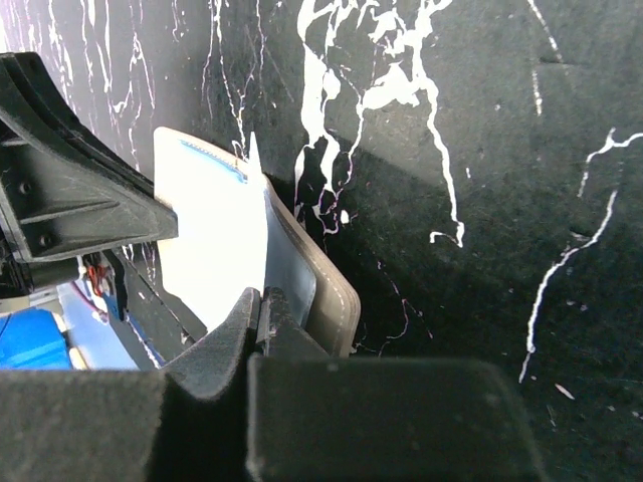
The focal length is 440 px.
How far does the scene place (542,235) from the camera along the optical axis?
4.14 inches

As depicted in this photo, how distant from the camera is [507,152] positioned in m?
0.106

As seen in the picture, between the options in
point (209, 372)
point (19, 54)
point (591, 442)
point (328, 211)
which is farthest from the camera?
point (19, 54)

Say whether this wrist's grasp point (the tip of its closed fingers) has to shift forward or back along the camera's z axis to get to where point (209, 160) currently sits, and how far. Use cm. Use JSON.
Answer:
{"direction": "forward", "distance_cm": 3.7}

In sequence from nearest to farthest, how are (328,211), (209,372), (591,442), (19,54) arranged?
(209,372)
(591,442)
(328,211)
(19,54)

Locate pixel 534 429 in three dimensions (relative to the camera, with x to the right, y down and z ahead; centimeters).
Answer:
(5.6, 5.0, 11.9)

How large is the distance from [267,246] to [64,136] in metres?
0.137

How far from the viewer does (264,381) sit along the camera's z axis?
3.3cm

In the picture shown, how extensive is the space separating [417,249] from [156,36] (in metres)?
0.178

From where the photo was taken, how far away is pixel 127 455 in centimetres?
2.9

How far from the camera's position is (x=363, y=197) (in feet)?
0.468

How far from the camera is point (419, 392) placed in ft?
0.108

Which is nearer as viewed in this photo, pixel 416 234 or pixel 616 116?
pixel 616 116

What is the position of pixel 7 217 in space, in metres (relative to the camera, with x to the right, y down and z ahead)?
(-0.156, -0.012, 0.203)

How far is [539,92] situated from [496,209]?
28 mm

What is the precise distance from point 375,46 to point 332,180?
0.146ft

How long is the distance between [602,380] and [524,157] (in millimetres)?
54

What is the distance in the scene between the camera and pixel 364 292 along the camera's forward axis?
0.154 meters

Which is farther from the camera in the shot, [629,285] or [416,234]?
[416,234]

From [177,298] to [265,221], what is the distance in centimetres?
16.6

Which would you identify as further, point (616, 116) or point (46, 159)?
point (46, 159)

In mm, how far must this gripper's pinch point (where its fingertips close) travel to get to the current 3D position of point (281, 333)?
51

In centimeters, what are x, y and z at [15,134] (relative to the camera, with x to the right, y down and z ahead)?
(-14.8, -5.2, 19.7)

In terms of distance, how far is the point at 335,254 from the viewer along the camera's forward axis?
160 mm

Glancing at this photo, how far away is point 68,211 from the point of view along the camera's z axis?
214 millimetres

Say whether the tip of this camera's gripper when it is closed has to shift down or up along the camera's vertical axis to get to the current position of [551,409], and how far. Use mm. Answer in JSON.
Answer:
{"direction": "down", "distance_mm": 24}

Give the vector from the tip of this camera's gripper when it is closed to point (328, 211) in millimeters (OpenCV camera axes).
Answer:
(22, -30, 9)
